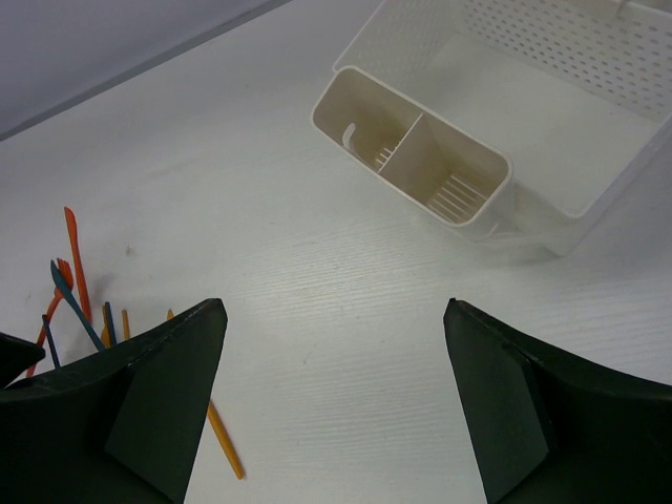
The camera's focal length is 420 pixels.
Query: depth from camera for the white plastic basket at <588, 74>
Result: Approx. 29.8cm
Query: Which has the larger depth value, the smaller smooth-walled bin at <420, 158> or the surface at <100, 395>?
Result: The smaller smooth-walled bin at <420, 158>
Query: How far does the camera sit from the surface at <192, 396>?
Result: Approx. 11.7cm
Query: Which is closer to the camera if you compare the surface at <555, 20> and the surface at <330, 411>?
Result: The surface at <555, 20>
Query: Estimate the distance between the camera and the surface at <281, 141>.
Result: Approx. 43.7cm
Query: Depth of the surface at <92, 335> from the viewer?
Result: Approx. 48.3cm
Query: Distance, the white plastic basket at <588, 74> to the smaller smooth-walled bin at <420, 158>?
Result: Approx. 15.5cm
